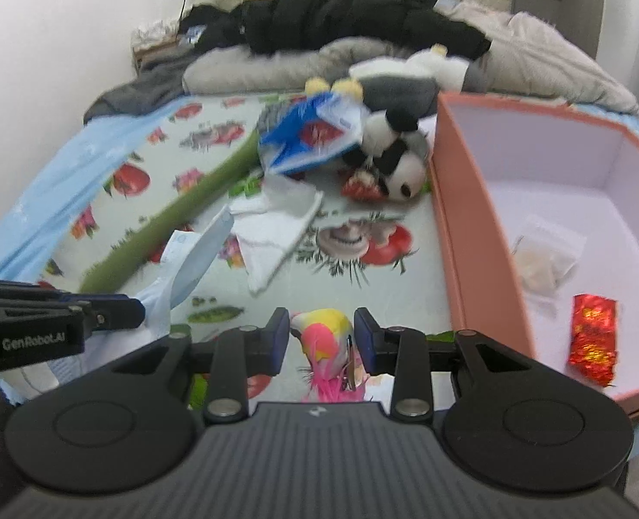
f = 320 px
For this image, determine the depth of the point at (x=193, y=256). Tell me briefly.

Approximately 20.9 cm.

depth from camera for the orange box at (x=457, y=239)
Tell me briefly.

Around 26.4 cm.

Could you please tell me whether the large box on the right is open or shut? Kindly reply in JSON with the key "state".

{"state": "open"}

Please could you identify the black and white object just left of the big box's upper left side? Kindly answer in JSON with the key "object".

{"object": "panda plush toy"}

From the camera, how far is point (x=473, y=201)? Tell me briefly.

Roughly 22.0 cm.

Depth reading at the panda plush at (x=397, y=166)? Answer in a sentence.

The camera is 34.6 cm from the panda plush at (x=397, y=166).

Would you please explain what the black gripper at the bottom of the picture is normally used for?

It is normally used for grasping and holding objects so they can be picked up and moved.

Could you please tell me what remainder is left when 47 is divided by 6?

The remainder is 5, because 6 times 7 is 42 and 47 minus 42 is 5.

